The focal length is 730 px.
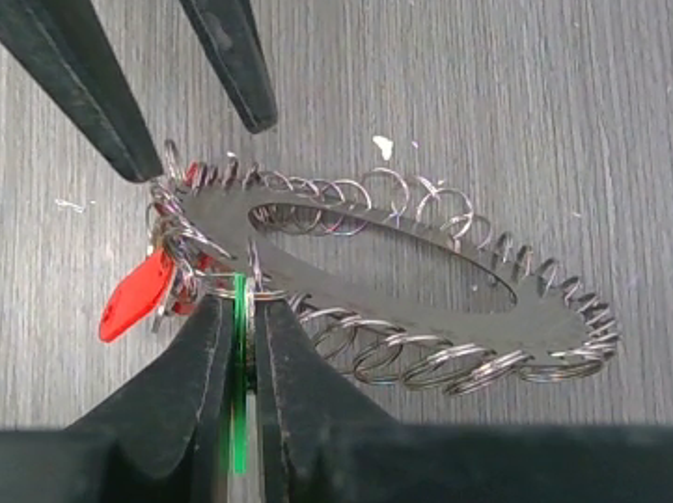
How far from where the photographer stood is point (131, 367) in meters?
0.290

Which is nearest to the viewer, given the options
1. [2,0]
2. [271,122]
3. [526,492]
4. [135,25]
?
[526,492]

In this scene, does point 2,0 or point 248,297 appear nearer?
point 2,0

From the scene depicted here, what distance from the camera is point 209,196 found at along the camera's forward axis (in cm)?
29.1

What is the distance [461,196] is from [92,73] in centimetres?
20.4

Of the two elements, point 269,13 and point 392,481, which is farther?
point 269,13

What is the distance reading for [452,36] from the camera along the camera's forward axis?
311mm

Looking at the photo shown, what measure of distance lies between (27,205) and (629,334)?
0.250 m

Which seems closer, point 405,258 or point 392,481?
point 392,481

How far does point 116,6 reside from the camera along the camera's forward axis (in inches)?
11.88

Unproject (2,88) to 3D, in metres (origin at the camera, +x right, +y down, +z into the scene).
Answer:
(-0.142, -0.069, 0.295)

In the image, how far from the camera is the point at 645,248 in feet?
1.013

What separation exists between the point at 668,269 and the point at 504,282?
0.212 ft

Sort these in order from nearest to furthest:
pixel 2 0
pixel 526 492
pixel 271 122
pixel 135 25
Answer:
1. pixel 526 492
2. pixel 2 0
3. pixel 271 122
4. pixel 135 25

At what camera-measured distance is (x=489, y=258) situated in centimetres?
30.5

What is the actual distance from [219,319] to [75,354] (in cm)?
18.6

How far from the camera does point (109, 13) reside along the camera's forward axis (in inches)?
11.86

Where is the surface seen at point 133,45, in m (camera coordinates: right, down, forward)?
(-0.086, -0.088, 0.301)

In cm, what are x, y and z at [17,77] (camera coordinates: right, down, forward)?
(-13.6, -7.4, 29.6)

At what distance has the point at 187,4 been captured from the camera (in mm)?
118

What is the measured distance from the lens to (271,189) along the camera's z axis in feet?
0.980

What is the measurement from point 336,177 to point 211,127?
0.184 ft

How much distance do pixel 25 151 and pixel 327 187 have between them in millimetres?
127
